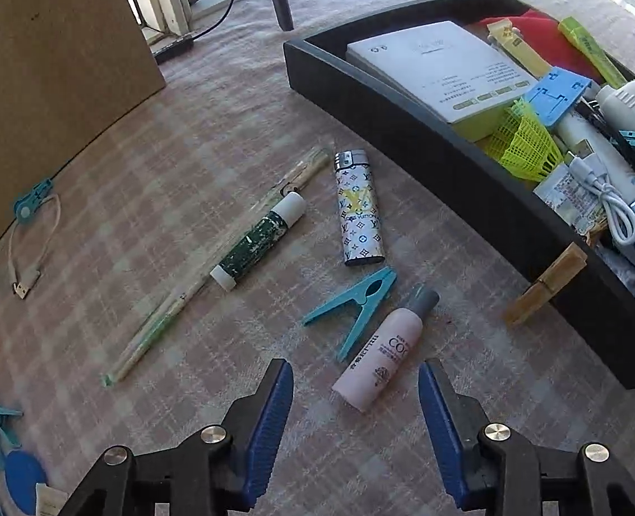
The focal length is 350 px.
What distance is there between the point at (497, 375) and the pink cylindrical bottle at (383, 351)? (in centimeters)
About 6.8 centimeters
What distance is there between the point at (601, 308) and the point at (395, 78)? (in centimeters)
About 19.8 centimeters
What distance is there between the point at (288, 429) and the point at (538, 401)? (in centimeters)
About 13.8 centimeters
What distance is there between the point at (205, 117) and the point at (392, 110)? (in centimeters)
About 16.2 centimeters
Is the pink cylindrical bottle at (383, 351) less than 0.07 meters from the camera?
No
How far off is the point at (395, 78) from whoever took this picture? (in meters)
About 0.214 meters
